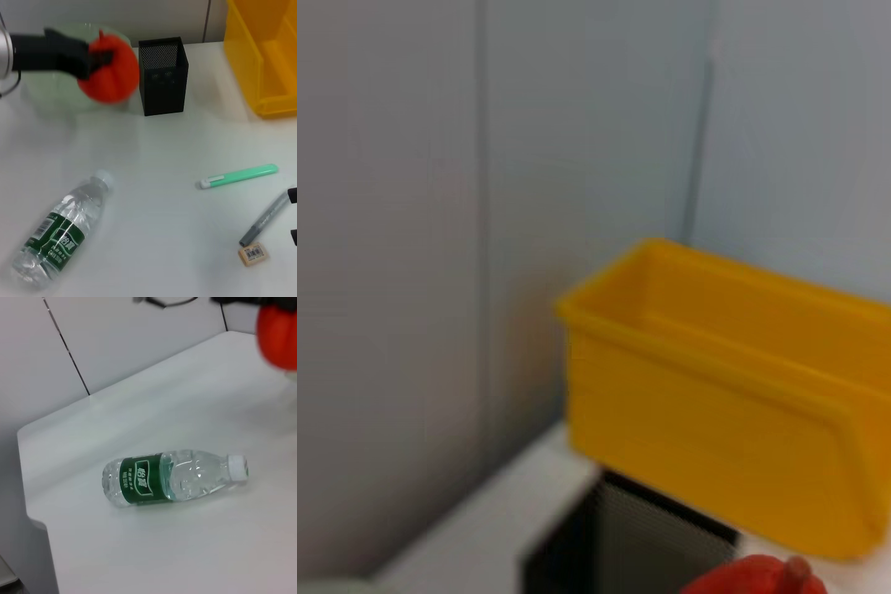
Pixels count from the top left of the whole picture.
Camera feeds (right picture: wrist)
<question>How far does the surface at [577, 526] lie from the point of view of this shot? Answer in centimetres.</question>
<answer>around 33.8 cm</answer>
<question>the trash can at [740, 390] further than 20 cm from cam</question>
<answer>yes</answer>
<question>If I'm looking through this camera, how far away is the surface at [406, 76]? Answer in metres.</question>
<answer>around 0.384 m</answer>
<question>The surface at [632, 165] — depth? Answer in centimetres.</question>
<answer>around 67.6 cm</answer>
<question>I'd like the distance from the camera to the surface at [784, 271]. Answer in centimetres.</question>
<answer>around 81.1 cm</answer>
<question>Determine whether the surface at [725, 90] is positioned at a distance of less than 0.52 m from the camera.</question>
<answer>no</answer>
